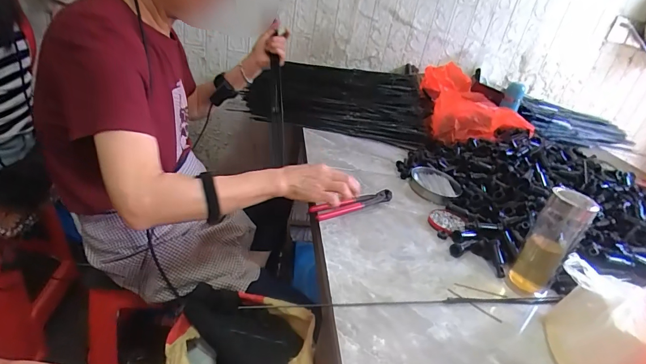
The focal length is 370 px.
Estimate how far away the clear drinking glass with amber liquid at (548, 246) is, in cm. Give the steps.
Opposite edges: (579, 192), (523, 292)
Physical span ~ 18.2 cm
Apparent span = sqrt((579 - 523)**2 + (292 - 192)**2) = 115 px
Distance = focal length * physical span / apparent span = 370 * 18.2 / 115 = 58.6 cm
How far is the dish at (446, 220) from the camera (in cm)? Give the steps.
Opposite edges: (430, 212), (464, 229)
Physical span ~ 7.8 cm
Apparent span = sqrt((464 - 430)**2 + (229 - 212)**2) = 38 px
Distance = focal length * physical span / apparent span = 370 * 7.8 / 38 = 75.9 cm
